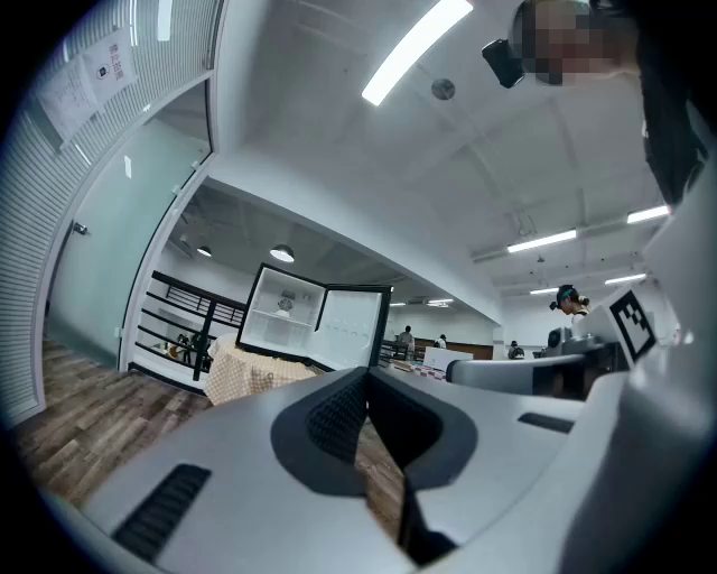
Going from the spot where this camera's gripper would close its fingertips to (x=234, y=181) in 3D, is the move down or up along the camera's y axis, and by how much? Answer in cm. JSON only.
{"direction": "up", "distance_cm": 126.2}

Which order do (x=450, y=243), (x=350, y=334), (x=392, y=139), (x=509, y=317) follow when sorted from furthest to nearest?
(x=509, y=317)
(x=450, y=243)
(x=392, y=139)
(x=350, y=334)

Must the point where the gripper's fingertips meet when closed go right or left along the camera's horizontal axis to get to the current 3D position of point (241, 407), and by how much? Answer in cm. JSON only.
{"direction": "left", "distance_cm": 5.8}

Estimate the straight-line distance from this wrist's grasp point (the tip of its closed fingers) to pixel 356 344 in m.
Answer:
0.665

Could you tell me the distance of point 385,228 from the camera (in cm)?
256.4

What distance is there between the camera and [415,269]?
274.9 cm

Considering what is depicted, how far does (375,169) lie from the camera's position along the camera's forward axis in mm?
2575

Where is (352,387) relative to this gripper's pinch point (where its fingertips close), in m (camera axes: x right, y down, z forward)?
(-0.013, 0.002, -0.024)

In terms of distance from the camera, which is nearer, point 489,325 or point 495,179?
point 495,179

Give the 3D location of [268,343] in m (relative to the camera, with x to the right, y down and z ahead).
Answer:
(-0.548, 0.338, 0.901)

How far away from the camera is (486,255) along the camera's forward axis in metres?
3.611

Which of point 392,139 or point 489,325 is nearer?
point 392,139

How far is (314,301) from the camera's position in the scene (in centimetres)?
113.3

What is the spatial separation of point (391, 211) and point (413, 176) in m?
0.753

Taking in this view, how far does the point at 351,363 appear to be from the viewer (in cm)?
71.9

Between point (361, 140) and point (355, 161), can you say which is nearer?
point (361, 140)

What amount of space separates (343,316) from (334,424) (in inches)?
30.70

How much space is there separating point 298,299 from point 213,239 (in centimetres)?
482.2

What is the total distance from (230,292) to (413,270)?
4845mm

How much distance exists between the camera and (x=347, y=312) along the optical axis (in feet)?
2.727

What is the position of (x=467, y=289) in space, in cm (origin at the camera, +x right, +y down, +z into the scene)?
(251.1, 7.8, 361.7)

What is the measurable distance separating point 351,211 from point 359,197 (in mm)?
316

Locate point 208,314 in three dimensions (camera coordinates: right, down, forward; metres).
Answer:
(-1.473, 0.271, 1.306)

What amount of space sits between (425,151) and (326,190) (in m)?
1.641

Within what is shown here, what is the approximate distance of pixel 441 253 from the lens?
3.250 m

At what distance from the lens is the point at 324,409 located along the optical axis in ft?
0.211

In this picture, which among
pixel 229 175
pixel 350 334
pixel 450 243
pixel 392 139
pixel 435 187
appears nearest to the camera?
pixel 350 334
